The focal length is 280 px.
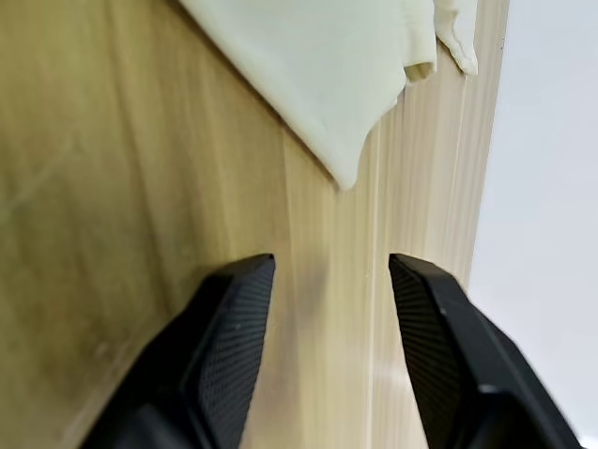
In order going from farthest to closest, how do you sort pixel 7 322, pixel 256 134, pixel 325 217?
pixel 325 217
pixel 256 134
pixel 7 322

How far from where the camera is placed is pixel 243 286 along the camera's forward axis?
72mm

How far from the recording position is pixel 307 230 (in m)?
0.130

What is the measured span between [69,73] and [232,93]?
39 mm

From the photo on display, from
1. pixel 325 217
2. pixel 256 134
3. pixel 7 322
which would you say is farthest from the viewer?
pixel 325 217

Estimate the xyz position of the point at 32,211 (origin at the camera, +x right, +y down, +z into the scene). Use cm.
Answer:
(-6.3, -0.3, 6.8)

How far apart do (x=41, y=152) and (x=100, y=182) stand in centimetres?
1.4

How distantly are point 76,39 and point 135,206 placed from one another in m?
0.042

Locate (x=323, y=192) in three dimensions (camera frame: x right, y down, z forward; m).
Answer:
(0.012, -0.015, 0.136)

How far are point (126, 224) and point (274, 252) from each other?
54mm

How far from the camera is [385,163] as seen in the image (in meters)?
0.191

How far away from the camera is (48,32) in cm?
6.8

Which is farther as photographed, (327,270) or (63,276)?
(327,270)

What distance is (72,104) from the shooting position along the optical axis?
0.072m

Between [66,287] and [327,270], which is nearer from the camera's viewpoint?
[66,287]

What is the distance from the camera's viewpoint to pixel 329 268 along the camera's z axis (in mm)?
150

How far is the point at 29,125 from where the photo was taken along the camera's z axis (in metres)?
0.068

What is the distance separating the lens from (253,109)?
94 millimetres

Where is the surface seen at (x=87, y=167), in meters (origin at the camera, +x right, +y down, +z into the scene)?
(-0.052, -0.014, 0.072)

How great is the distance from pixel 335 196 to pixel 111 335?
0.108m

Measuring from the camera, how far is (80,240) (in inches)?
2.81
